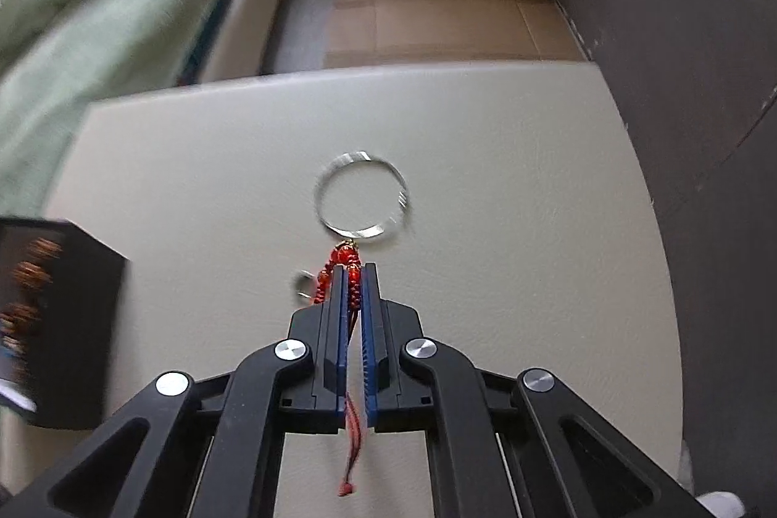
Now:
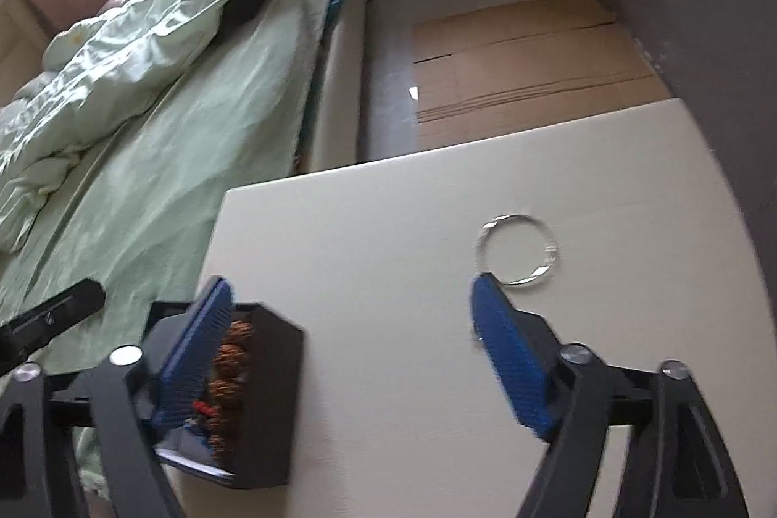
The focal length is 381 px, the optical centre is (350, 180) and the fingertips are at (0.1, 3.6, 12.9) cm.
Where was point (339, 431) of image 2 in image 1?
[148, 376]
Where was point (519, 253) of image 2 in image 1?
[366, 202]
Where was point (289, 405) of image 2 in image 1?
[100, 341]
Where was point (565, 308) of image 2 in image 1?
[410, 272]
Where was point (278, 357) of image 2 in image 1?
[85, 285]
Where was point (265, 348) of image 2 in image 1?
[69, 274]
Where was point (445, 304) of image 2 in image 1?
[272, 247]
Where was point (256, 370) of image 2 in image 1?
[56, 297]
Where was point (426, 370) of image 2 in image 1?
[240, 321]
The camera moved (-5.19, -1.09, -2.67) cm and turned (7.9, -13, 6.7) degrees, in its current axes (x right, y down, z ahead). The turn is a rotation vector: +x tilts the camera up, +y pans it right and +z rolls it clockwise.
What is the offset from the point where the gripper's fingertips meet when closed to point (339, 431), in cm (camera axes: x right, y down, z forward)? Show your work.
Same point in image 1: (148, 376)
Lens distortion: too large to triangulate
Depth by eye ≈ 20.1 cm
Right of the camera ≈ -0.7 cm
Down from the camera ≈ 15.8 cm
From the fingertips = (right, down, depth) − fingertips = (-0.7, 15.8, 20.1) − (0.1, 3.6, 12.9) = (-0.8, 12.2, 7.2) cm
Between the fingers? no
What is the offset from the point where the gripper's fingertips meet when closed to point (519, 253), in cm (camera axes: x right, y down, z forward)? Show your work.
Same point in image 1: (366, 202)
Lens distortion: too large to triangulate
Depth by eye ≈ 22.7 cm
Right of the camera ≈ 11.0 cm
Down from the camera ≈ 4.8 cm
From the fingertips = (right, down, depth) − fingertips = (11.0, 4.8, 22.7) − (0.1, 3.6, 12.9) = (10.9, 1.2, 9.8) cm
Between the fingers? no
